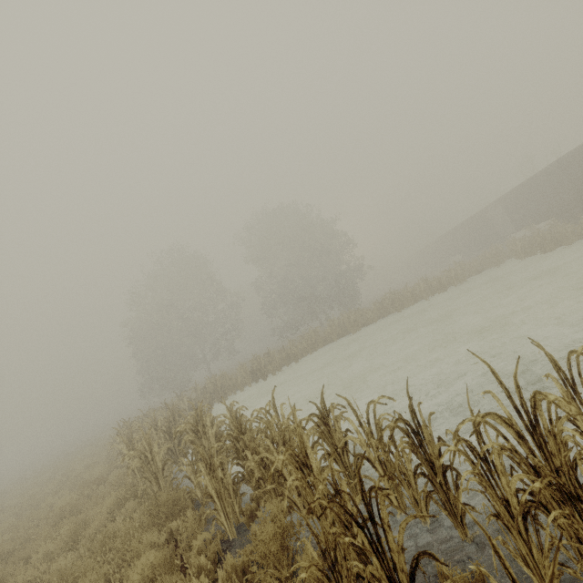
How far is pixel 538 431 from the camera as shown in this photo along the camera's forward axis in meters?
2.38

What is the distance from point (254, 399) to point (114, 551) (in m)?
12.1

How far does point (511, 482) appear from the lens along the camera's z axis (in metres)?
2.34

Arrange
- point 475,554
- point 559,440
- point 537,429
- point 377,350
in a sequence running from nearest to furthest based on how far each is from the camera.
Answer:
point 559,440
point 537,429
point 475,554
point 377,350

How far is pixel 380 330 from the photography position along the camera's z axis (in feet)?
71.9

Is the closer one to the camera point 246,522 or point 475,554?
point 475,554

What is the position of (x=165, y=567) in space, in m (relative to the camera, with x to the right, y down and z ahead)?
(-1.86, 4.09, 4.31)

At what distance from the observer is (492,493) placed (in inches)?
94.3

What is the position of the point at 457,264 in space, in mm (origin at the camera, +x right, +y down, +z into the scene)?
(13955, -2256, 24469)

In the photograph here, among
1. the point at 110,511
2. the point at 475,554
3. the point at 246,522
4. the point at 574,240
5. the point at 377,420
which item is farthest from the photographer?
the point at 574,240

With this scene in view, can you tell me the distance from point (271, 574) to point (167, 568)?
71.4 inches

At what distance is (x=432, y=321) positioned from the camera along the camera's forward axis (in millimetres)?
17688

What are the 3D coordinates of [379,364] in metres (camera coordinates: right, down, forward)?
(3.92, 3.27, 12.99)

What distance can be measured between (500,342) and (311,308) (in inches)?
1031

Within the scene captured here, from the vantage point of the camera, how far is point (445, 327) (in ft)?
48.0

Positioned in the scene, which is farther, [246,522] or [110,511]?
[110,511]

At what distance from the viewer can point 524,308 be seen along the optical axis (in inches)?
461

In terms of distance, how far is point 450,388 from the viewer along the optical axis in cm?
735

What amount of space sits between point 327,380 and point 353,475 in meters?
10.0

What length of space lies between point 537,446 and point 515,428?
272 mm

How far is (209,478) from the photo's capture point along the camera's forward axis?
5242 mm

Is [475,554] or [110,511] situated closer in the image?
[475,554]
